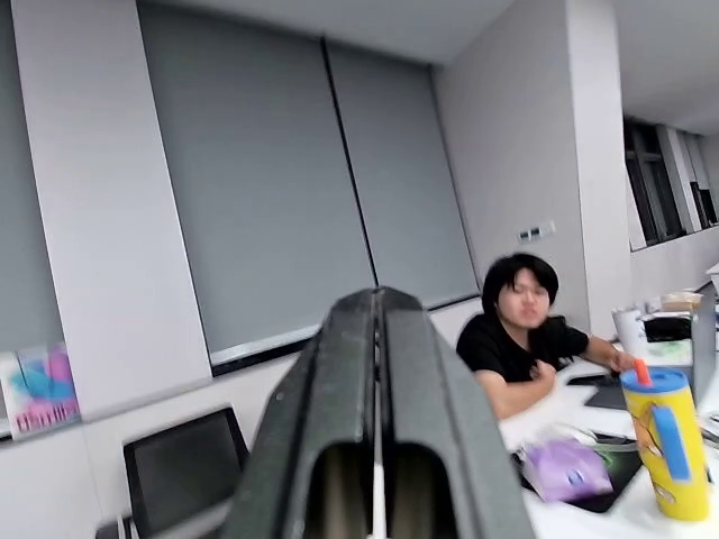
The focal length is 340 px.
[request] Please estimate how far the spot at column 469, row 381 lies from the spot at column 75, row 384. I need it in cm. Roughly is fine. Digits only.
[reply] 161
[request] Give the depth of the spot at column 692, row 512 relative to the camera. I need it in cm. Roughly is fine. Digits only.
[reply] 49
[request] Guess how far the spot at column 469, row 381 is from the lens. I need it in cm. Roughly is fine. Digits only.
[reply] 7
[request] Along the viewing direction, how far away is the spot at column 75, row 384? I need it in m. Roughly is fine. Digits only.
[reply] 1.23
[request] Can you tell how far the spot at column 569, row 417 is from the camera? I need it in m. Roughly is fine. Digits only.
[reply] 0.90
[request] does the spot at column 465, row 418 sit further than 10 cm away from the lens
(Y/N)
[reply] N
